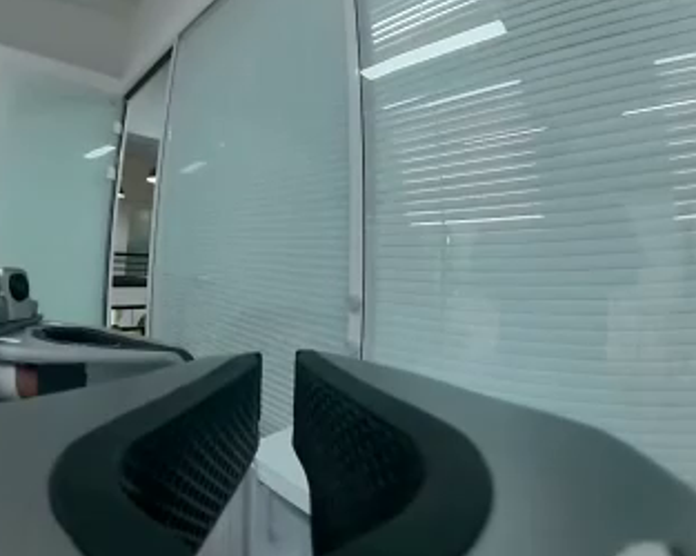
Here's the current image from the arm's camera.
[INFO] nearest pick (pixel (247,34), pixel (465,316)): pixel (465,316)
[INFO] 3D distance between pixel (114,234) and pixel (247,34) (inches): 75.3
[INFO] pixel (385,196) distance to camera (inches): 28.7
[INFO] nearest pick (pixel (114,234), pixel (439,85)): pixel (439,85)
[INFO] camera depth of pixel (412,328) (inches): 27.8
